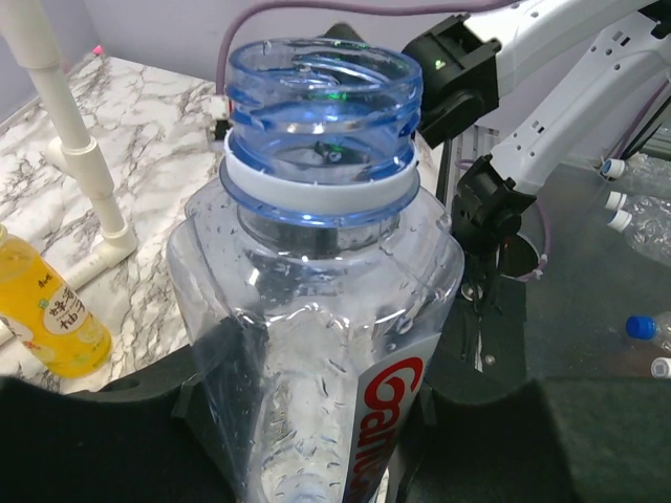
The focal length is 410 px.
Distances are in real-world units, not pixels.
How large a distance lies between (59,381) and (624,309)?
2.380ft

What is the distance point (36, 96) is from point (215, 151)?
0.355 m

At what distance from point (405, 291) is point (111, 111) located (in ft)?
2.671

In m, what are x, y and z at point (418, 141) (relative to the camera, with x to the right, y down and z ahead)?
(0.148, -0.212, 0.760)

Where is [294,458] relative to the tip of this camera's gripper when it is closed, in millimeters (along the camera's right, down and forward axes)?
(-2, 19, -72)

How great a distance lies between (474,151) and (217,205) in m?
0.768

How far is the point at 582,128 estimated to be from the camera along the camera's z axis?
1.428ft

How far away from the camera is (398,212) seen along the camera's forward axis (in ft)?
0.222

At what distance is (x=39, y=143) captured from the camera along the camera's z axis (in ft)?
2.135

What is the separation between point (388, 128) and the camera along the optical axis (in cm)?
5.8

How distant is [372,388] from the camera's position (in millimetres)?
66

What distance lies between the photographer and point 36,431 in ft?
0.134

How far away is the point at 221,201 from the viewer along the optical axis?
71 millimetres

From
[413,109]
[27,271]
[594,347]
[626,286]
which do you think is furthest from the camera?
[626,286]

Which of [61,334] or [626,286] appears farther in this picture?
[626,286]

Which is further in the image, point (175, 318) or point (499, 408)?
point (175, 318)

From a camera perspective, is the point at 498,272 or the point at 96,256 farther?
the point at 498,272

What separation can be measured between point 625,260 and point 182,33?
878 millimetres

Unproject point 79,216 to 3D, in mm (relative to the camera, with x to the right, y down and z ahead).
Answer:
(-367, -57, 575)

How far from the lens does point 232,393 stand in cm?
7.1

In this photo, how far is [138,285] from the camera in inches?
20.53

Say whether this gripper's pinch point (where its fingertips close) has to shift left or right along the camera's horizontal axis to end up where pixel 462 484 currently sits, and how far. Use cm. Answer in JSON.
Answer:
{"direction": "right", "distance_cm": 2.4}

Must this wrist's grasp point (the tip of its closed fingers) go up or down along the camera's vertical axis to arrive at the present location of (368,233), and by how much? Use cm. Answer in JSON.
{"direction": "up", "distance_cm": 2.2}

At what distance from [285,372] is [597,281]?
667 mm

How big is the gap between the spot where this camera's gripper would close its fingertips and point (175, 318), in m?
0.405

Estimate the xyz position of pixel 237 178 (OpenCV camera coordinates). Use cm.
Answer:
(-1.5, -1.2, 6.2)

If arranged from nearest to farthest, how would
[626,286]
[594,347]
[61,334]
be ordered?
[61,334] → [594,347] → [626,286]
